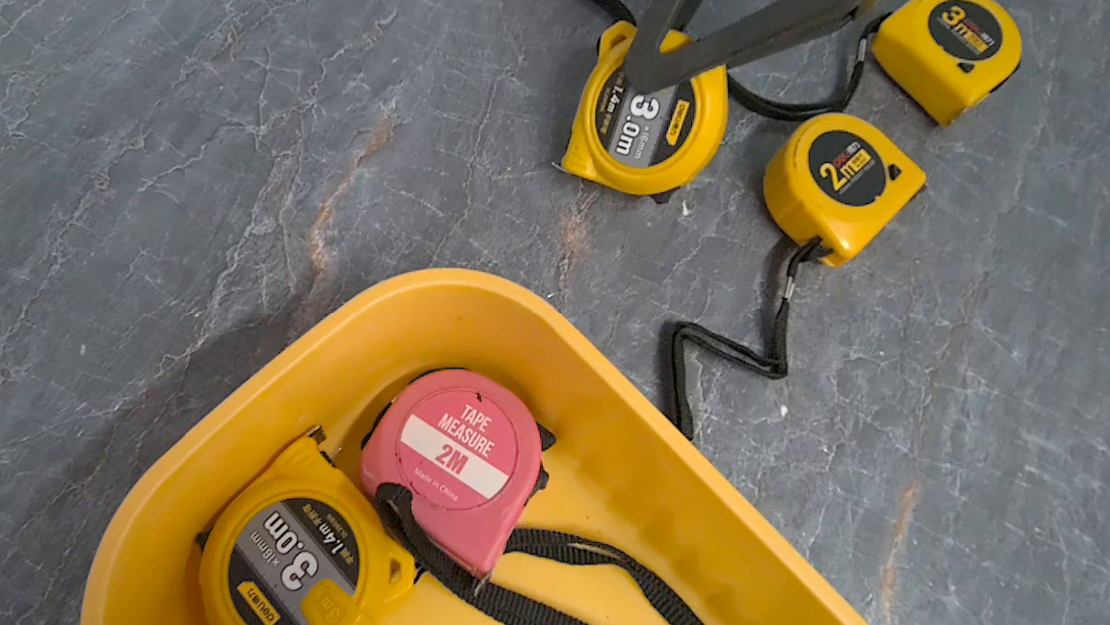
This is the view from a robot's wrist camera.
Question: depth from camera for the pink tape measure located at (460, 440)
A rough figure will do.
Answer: Somewhere near 23 centimeters.

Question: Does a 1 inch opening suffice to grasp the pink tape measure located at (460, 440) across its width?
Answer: nope

